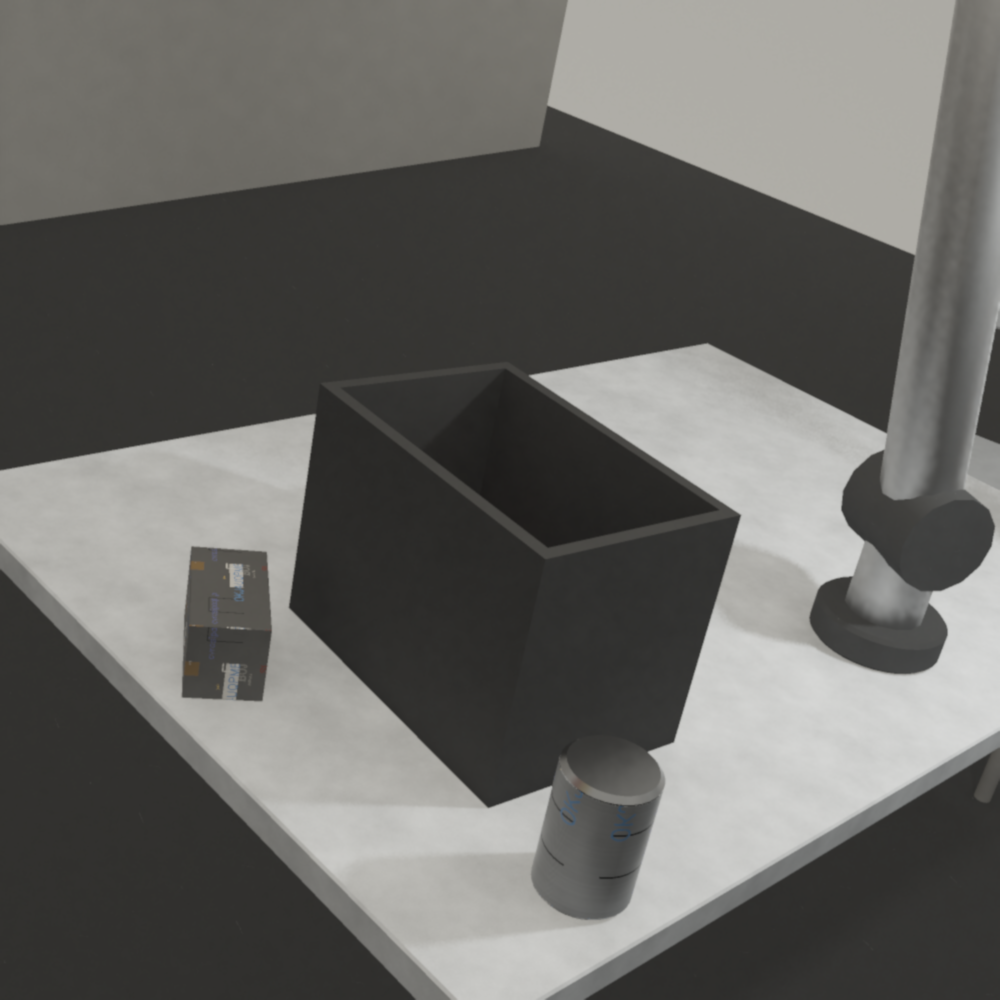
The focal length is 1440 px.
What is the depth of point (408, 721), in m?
1.16
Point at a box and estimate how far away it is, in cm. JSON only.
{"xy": [226, 625], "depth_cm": 111.7}
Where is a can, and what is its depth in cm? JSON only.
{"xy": [597, 826], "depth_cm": 95.9}
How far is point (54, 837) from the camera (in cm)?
196.4
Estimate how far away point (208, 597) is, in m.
1.15
